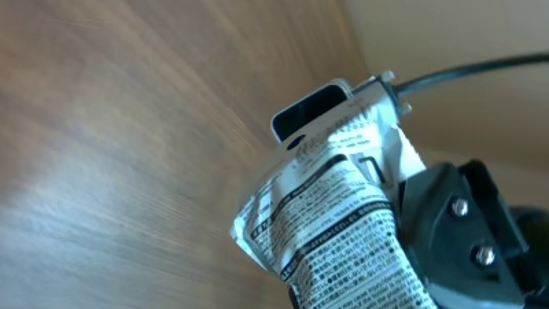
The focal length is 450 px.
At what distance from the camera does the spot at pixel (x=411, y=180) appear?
6.5 in
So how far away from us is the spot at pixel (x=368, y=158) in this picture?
6.1 in
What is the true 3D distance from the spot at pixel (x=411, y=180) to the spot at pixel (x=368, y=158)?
0.8 in
